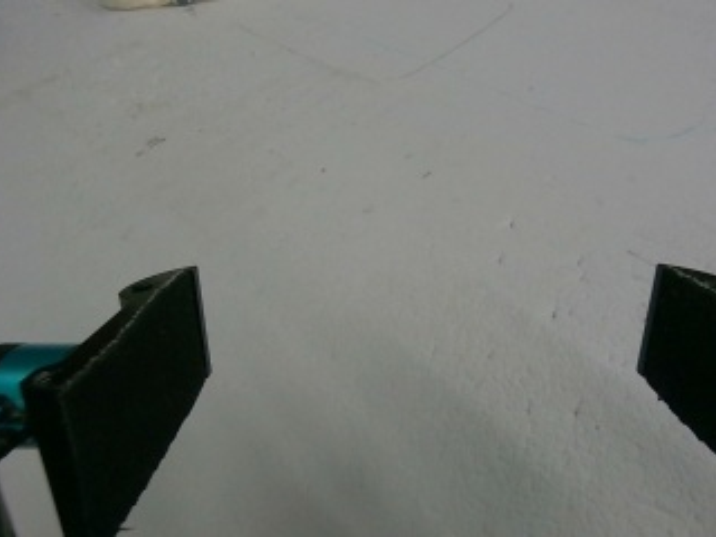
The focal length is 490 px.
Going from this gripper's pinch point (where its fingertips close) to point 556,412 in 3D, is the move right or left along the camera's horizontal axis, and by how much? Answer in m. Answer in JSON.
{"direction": "right", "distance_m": 0.045}

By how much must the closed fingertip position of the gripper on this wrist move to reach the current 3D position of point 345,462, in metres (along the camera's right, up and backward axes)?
(-0.015, -0.044, -0.020)

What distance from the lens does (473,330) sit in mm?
157

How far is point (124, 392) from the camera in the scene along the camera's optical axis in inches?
2.71

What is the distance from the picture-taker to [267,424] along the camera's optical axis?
0.140 metres

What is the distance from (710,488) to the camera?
0.123 m

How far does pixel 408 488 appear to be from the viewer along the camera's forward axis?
127 mm

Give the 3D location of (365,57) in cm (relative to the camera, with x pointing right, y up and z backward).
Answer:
(0.5, 11.8, -27.0)

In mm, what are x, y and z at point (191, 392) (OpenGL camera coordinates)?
(-31, -23, -90)

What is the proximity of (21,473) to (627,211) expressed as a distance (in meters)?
0.213

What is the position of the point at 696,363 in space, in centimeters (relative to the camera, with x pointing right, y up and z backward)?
(5.9, -1.7, -8.2)

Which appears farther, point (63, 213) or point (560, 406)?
point (63, 213)

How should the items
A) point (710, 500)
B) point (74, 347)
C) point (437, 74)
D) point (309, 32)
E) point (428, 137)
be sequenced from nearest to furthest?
point (74, 347) → point (710, 500) → point (428, 137) → point (437, 74) → point (309, 32)

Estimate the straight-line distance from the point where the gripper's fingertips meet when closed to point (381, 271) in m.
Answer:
0.062

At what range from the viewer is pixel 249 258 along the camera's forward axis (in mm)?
180

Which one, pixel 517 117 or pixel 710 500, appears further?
pixel 517 117

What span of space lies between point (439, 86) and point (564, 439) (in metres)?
0.184

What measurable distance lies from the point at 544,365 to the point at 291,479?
82mm

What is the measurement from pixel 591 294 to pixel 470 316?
0.043 meters

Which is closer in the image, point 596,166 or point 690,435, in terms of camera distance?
point 690,435

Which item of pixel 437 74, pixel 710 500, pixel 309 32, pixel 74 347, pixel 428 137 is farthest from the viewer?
pixel 309 32

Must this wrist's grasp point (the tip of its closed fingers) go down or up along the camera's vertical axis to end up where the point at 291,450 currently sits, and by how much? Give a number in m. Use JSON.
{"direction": "down", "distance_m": 0.042}

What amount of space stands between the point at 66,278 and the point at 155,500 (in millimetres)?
91

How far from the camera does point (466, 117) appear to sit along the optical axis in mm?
232

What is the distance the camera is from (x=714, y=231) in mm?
180

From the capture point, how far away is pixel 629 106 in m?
0.234

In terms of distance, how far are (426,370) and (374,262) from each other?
0.150ft
